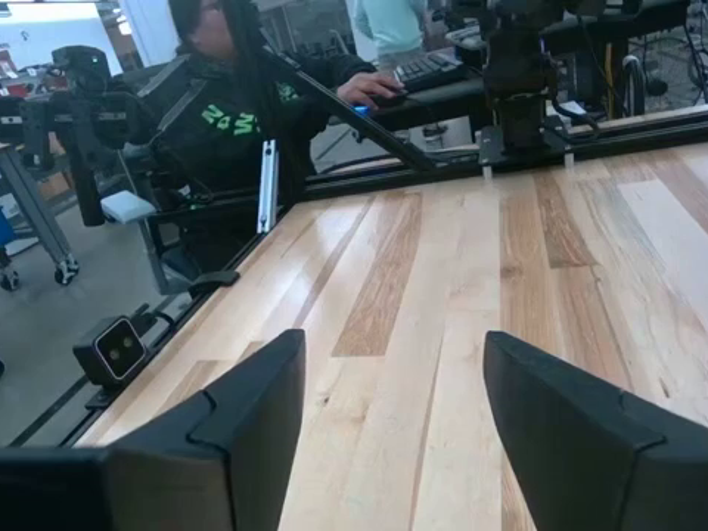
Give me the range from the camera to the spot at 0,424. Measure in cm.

Looks like 163.3 cm.

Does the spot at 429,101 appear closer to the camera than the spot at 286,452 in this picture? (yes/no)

No

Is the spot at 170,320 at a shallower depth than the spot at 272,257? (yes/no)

Yes

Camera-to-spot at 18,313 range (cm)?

The camera is 251.8 cm from the spot at 18,313.

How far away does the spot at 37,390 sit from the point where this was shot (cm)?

About 177.4 cm.

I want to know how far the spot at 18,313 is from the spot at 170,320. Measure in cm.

Roughly 258.4 cm in a straight line.

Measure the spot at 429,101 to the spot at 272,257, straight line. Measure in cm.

Roughly 63.7 cm in a straight line.

